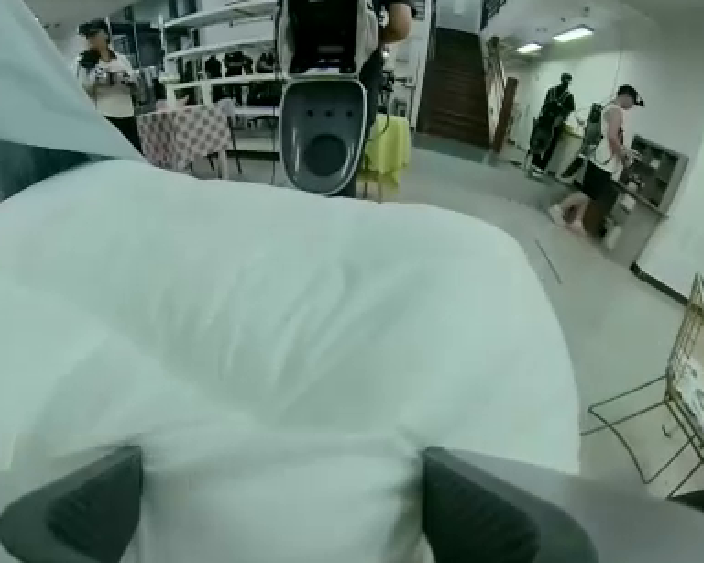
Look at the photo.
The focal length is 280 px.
Question: how far away is the spot at pixel (217, 140) from the camera in this shot
Report lengths in centimetres. Roughly is fine. Answer in a sentence.
Answer: I'd estimate 220 centimeters.

Question: how far away is the spot at pixel (369, 98) from the camera in this shot
Report lengths in centimetres. Roughly is fine. Answer in a sentence.
Answer: I'd estimate 120 centimeters.

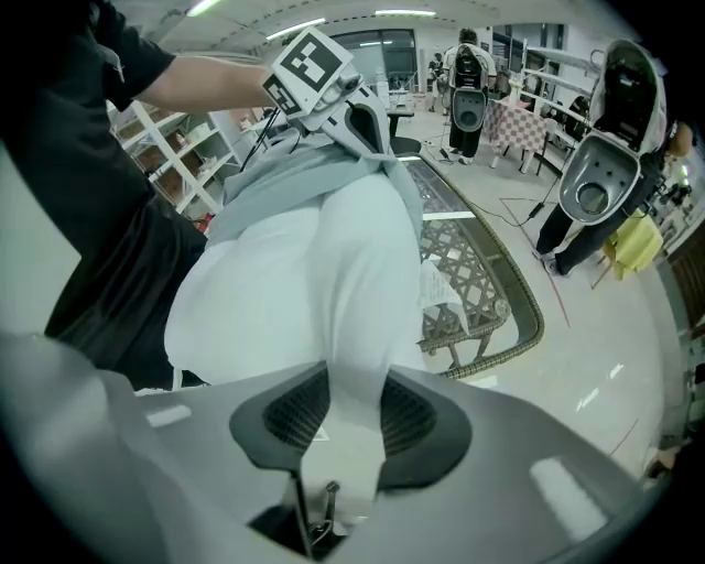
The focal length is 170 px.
Question: how far away is the spot at pixel (246, 156) from the camera in this shot
Report lengths in centimetres. Roughly is fine. Answer in a sentence.
Answer: I'd estimate 205 centimeters.

Question: how far away is the spot at pixel (444, 199) from the camera in this shot
Report lengths in centimetres. Roughly is fine. Answer in a sentence.
Answer: I'd estimate 35 centimeters.

